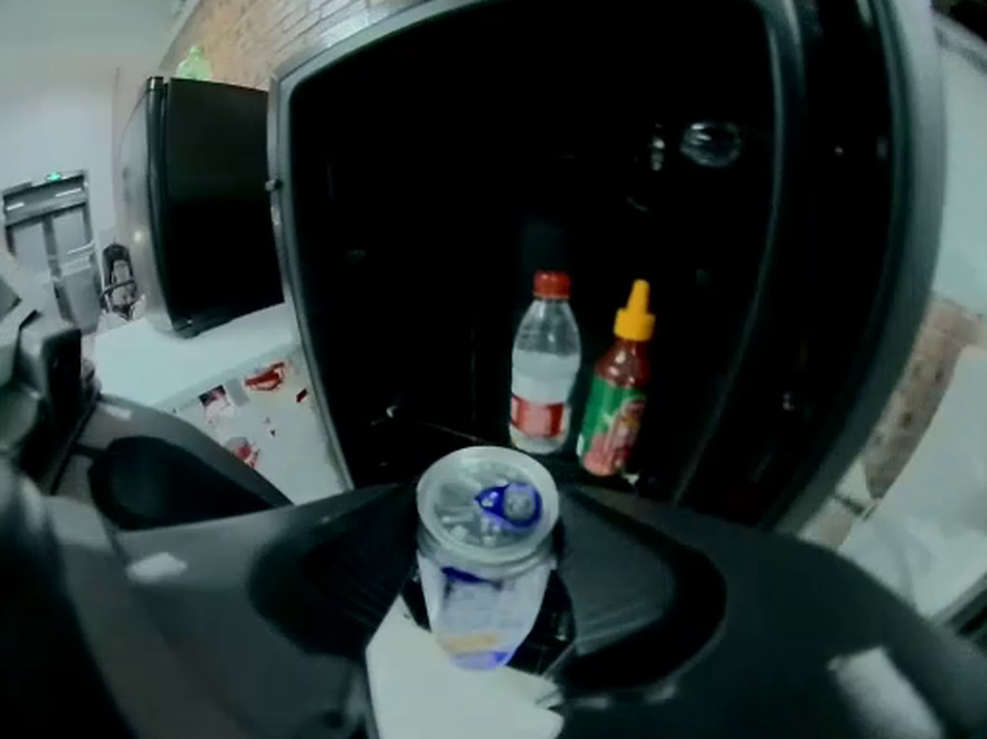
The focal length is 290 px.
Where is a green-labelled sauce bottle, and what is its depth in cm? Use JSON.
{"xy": [616, 387], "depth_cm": 22.5}
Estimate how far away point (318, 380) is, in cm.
26.2
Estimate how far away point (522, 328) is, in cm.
26.6
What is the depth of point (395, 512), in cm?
8.3
